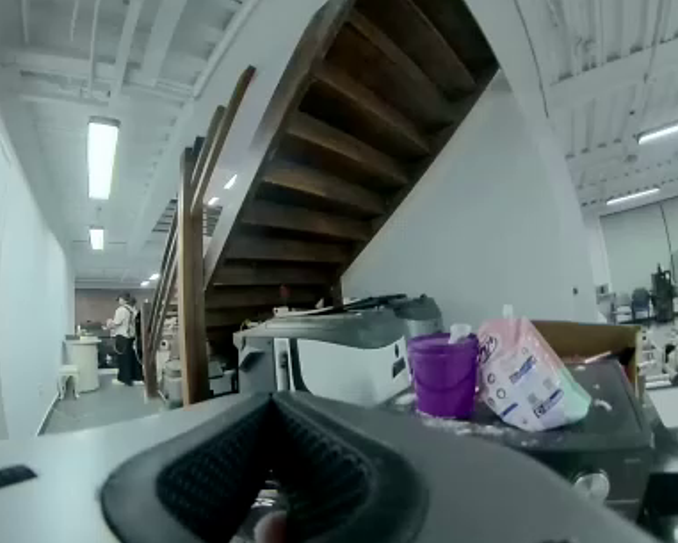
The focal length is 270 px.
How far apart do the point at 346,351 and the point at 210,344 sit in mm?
1528

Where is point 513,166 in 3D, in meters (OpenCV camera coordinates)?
(1.160, -0.658, 1.612)

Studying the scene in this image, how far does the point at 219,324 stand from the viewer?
6.435ft

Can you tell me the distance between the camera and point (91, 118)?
3.280 ft

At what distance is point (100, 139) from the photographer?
1.159 meters

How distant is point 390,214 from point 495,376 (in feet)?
5.778

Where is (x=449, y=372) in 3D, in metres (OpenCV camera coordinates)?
(0.245, 0.217, 0.569)

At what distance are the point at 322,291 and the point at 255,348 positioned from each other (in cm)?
155.6

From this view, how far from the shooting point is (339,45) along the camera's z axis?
1008mm

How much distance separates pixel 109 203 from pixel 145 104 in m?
1.964

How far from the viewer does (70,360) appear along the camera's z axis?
2.551 meters

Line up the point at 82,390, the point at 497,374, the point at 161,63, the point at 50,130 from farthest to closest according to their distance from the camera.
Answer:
the point at 82,390, the point at 50,130, the point at 161,63, the point at 497,374

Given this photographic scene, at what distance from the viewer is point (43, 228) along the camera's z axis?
171.3 cm

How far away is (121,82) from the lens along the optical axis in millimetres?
885

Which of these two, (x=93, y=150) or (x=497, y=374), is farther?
(x=93, y=150)

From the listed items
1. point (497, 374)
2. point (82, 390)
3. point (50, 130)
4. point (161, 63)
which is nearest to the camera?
point (497, 374)

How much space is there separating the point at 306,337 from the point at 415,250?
1.362 meters

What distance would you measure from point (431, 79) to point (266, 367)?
188.8 cm

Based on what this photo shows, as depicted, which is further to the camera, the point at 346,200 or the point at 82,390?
the point at 82,390

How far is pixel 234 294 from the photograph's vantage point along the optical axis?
195.3cm

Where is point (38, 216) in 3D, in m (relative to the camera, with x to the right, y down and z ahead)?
(-2.819, -0.537, 1.517)

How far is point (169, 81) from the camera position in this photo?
1.261 m

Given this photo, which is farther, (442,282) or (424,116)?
(442,282)
